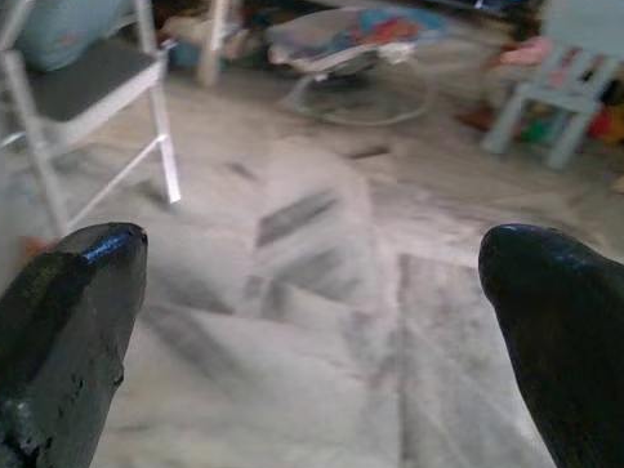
From where the camera stands, is pixel (4, 295) or pixel (157, 94) closer? Reply in plain English.
=> Of the two, pixel (4, 295) and pixel (157, 94), the one nearest the camera is pixel (4, 295).
From where the camera stands, is pixel (592, 462) or pixel (308, 335) closer? Reply in plain English.
=> Of the two, pixel (592, 462) and pixel (308, 335), the one nearest the camera is pixel (592, 462).
From where the camera stands, is pixel (96, 337) or pixel (413, 374) closer? Reply in plain English.
=> Of the two, pixel (96, 337) and pixel (413, 374), the one nearest the camera is pixel (96, 337).
Distance between pixel (592, 462) and pixel (96, 337) please
Reply in plain English.
=> Between pixel (592, 462) and pixel (96, 337), the distance is 70 mm.
